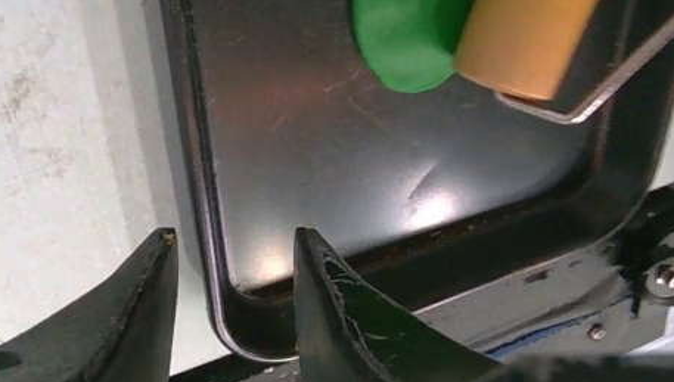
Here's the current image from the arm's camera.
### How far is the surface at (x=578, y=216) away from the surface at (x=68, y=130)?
26.8 centimeters

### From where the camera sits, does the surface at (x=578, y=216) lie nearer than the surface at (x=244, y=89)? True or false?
false

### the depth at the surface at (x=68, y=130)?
21.2 centimeters

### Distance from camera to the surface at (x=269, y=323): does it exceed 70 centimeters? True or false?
false

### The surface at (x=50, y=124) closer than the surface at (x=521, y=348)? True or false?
true

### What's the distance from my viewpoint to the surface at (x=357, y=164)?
28.3 centimeters

